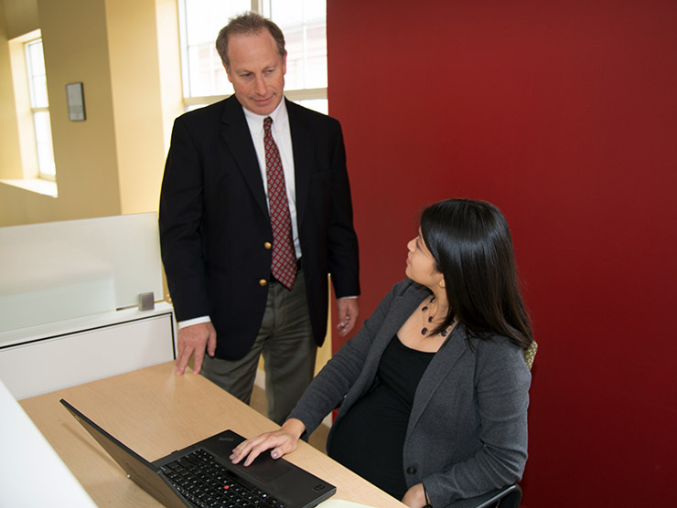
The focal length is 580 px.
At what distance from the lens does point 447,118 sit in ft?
7.06

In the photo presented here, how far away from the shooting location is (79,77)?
14.6 ft

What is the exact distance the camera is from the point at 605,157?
5.73 feet

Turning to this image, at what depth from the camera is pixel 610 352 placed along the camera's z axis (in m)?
1.83

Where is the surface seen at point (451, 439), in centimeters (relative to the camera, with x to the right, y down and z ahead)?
(27, 45, 140)

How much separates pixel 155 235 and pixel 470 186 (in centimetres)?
112

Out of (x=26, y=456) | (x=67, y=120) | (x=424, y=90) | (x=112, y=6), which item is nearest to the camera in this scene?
(x=26, y=456)

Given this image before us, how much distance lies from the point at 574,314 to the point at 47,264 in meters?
1.67

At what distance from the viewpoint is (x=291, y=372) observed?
2.10m

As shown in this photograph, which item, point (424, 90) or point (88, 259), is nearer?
point (88, 259)

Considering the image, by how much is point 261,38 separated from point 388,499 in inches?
52.4

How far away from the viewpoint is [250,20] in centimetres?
177

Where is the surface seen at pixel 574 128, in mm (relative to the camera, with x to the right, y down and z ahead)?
(736, -392, 1801)

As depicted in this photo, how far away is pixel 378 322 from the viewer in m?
1.67

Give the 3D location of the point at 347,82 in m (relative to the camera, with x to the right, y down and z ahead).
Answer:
(0.04, -0.76, 2.56)

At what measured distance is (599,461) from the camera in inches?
75.3

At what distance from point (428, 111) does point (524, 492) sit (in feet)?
4.86

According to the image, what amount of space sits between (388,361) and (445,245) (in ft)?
1.28

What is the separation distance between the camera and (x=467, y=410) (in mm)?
1366

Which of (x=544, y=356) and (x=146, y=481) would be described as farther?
(x=544, y=356)

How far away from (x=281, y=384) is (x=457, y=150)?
1081mm

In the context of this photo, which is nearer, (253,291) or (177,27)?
(253,291)

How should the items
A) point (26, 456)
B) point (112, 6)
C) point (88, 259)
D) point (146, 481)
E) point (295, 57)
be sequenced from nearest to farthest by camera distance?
1. point (26, 456)
2. point (146, 481)
3. point (88, 259)
4. point (295, 57)
5. point (112, 6)
